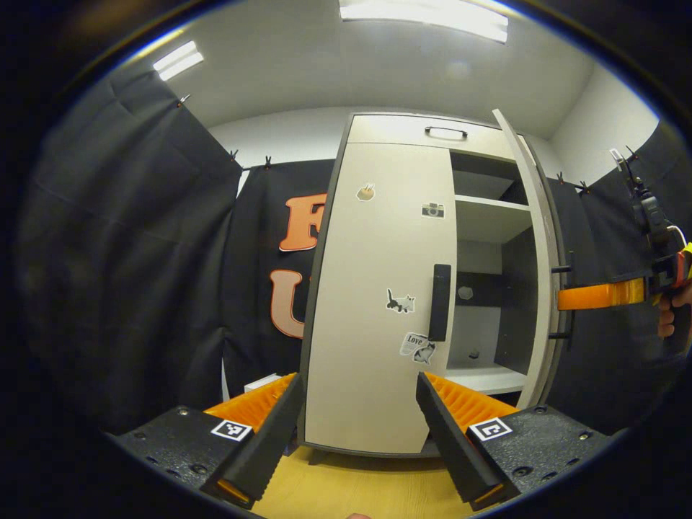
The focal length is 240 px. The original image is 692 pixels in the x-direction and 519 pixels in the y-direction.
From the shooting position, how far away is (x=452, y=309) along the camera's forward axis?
37.6 centimetres

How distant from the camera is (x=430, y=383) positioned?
4.68 inches

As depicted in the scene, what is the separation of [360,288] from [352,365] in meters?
0.17

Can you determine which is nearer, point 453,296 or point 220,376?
point 453,296

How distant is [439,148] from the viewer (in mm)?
482

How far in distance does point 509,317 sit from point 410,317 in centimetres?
40.9

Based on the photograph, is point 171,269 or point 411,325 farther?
point 171,269

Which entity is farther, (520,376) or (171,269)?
(171,269)

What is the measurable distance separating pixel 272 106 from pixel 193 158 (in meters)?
1.89

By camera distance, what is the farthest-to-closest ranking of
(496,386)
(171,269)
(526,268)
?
(171,269) > (526,268) > (496,386)

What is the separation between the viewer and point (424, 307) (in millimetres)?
388

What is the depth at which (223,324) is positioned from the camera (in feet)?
3.11

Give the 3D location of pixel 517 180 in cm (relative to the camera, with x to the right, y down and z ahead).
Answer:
(49.0, -26.5, 49.6)

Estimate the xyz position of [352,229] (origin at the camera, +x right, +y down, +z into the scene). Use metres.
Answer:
(0.012, -0.067, 0.453)

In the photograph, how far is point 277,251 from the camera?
1028 millimetres

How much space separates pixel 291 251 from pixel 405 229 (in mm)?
676

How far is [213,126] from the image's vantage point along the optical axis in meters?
2.19

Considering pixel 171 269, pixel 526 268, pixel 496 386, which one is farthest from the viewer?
pixel 171 269

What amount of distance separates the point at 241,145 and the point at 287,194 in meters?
1.42

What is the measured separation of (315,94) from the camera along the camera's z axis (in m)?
1.85

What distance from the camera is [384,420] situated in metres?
0.34

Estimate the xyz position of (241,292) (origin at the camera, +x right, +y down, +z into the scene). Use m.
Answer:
(-0.495, 0.173, 1.004)

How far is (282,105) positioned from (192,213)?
82.24 inches
